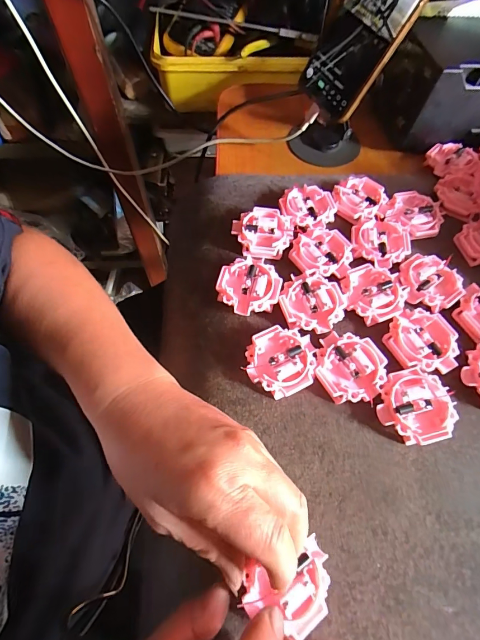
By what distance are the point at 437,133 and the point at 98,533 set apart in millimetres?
532

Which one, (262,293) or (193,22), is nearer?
(262,293)

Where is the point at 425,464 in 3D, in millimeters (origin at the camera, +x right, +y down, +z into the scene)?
(131, 102, 254)

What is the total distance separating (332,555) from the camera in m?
0.228

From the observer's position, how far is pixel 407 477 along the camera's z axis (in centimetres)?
25.0

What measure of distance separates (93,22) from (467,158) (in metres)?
0.458

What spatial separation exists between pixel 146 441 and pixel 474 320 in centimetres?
27.3

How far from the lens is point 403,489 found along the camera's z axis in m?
0.247

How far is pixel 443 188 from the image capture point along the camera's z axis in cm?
36.6

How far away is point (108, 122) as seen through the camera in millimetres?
510

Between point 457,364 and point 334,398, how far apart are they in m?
0.102

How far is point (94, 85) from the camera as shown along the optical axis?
47.1 cm

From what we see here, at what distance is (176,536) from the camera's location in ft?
0.638

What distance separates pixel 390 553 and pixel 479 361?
15.5cm

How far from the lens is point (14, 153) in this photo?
66.4 cm

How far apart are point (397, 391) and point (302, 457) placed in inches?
3.33

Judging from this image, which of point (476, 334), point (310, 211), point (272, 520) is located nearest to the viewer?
point (272, 520)

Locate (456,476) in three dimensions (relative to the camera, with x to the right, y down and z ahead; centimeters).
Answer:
(15.1, 10.9, 25.1)

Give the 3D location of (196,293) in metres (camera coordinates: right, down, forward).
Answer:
(-0.039, -0.023, 0.317)

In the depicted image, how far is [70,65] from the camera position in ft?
1.494

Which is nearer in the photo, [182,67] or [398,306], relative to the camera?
[398,306]

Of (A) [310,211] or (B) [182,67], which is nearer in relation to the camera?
(A) [310,211]

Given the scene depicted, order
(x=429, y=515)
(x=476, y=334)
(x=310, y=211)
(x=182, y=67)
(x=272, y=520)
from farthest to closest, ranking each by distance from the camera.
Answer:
(x=182, y=67) → (x=310, y=211) → (x=476, y=334) → (x=429, y=515) → (x=272, y=520)
